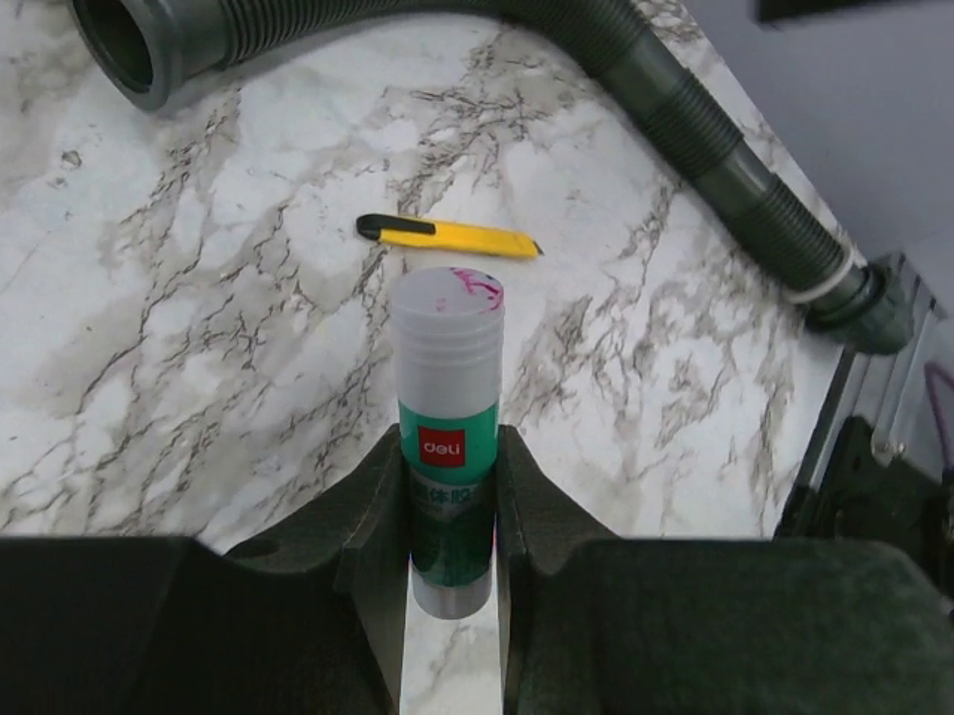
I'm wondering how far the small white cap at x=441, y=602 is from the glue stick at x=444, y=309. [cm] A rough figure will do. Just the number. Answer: 7
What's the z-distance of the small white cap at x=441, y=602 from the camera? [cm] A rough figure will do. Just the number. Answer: 13
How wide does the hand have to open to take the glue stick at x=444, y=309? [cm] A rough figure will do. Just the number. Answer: 2
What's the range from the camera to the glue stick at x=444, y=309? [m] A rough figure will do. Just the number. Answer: 0.09
